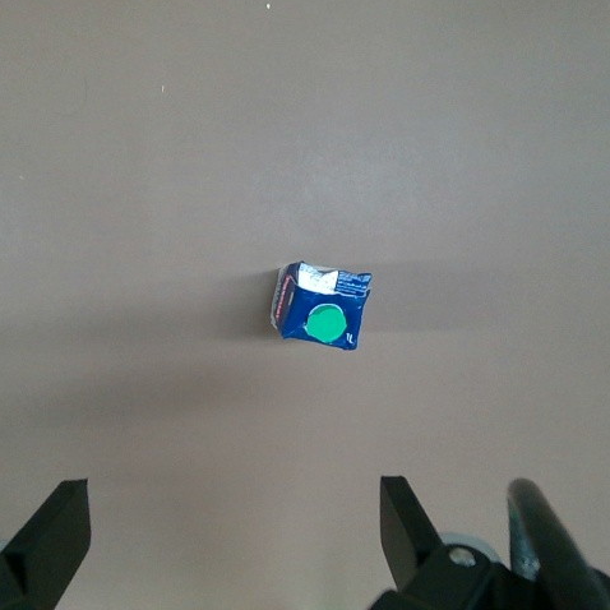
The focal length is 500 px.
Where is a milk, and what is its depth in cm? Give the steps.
Location: (323, 306)
Endpoints: (312, 341), (326, 269)
Apparent size = sqrt((326 - 312)^2 + (341 - 269)^2) = 73 px
Actual size: about 6.3 cm
Distance from the camera = focal length * actual size / apparent size = 500 * 6.3 / 73 = 43.2 cm
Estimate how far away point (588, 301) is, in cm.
62.6
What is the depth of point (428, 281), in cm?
62.3
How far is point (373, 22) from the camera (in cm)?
58.0
